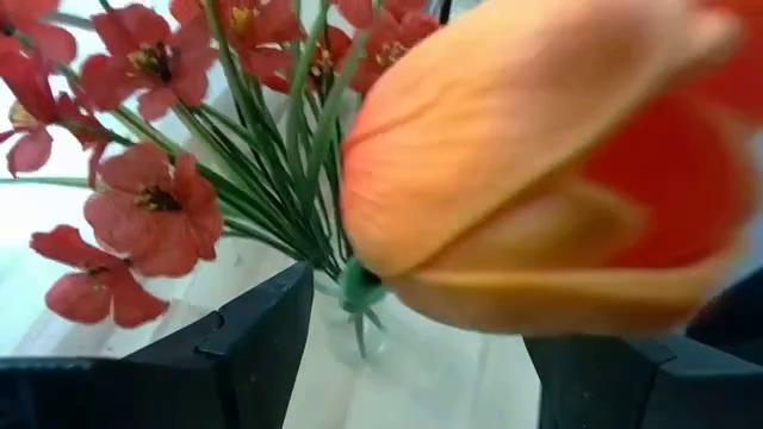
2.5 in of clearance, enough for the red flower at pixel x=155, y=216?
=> Yes
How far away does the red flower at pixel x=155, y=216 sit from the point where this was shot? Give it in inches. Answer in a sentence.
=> The red flower at pixel x=155, y=216 appears at a camera distance of 4.8 in.
